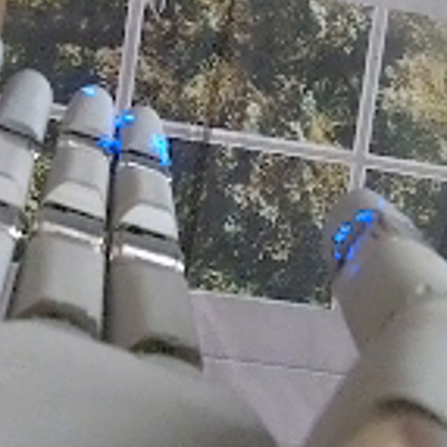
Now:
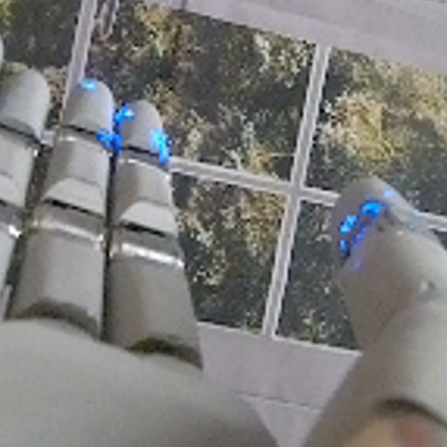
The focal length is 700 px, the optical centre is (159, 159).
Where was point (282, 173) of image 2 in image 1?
[345, 142]
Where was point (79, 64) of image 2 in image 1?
[133, 43]
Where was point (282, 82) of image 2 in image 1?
[341, 48]
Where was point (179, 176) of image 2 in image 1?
[240, 151]
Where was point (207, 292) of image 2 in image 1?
[274, 267]
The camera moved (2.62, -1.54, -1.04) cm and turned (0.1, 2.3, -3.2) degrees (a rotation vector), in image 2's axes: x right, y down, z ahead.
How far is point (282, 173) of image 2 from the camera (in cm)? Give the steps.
In image 1: (345, 142)
Lens distortion: small
Corrected for the turn = (345, 142) rotated by (-0.1, -2.3, 3.2) degrees = (316, 153)
Disparity in x = 316 − 282 = 34 px
Pixels from centre = 316 − 159 = 157 px
Depth = (focal length × move right − pixels from centre × move ahead) / disparity = (700 × 2.62 − 157 × (-1.04)) / 34 = (1834 − (-163.28)) / 34 = 1997.28 / 34 = 58.7 cm
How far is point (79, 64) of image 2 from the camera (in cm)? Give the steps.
In image 1: (133, 43)
Lens distortion: small, but non-square pixels can throw off triangulation
Depth ≈ 56.2 cm
